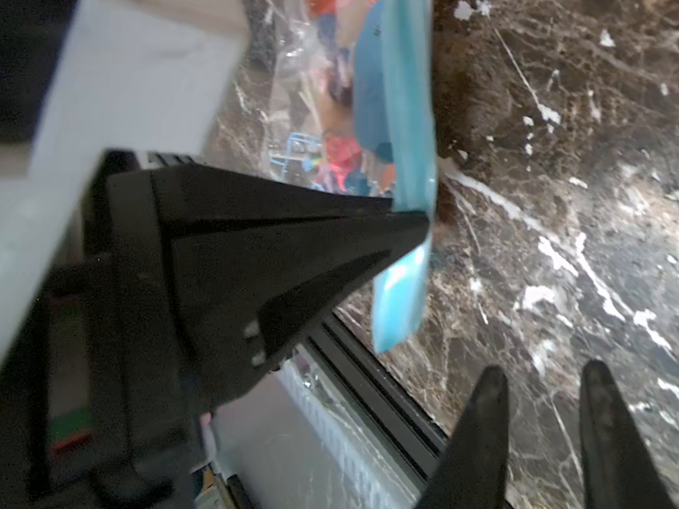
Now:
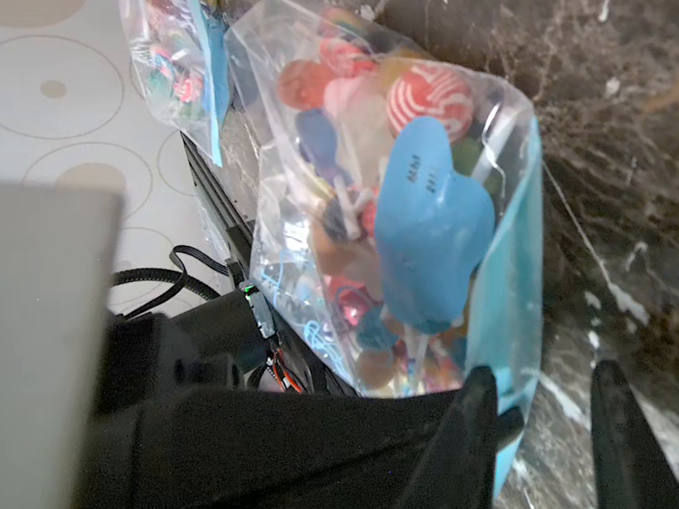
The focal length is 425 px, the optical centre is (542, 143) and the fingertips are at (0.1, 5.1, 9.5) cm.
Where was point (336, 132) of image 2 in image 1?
[339, 26]
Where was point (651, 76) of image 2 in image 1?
out of view
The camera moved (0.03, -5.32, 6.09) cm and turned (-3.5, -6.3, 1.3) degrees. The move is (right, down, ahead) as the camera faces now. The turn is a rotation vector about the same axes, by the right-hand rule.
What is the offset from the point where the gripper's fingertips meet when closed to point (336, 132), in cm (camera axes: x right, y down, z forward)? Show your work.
Same point in image 1: (339, 26)
Lens distortion: small, but non-square pixels can throw off triangulation
Estimated depth ≈ 11.8 cm
Right of the camera = (x − centre x) × depth ÷ focal length = (336 − 542) × 11.8 ÷ 425 = -5.7 cm
Down from the camera = (y − centre y) × depth ÷ focal length = (132 − 143) × 11.8 ÷ 425 = -0.3 cm
Offset = (right, down, depth) − fingertips = (-5.7, -0.3, 11.8) − (0.1, 5.1, 9.5) = (-5.8, -5.4, 2.3) cm
If I closed now, would that point be between the fingertips? no
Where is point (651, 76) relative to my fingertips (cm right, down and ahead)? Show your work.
Same point in image 1: out of view, so can't triangulate
Estimated depth ≈ 7.8 cm
Right of the camera = (x − centre x) × depth ÷ focal length = (651 − 542) × 7.8 ÷ 425 = 2.0 cm
Down from the camera = (y − centre y) × depth ÷ focal length = (76 − 143) × 7.8 ÷ 425 = -1.2 cm
Offset = (right, down, depth) − fingertips = (2.0, -1.2, 7.8) − (0.1, 5.1, 9.5) = (1.9, -6.3, -1.7) cm
If I closed now, would that point be between the fingertips? no
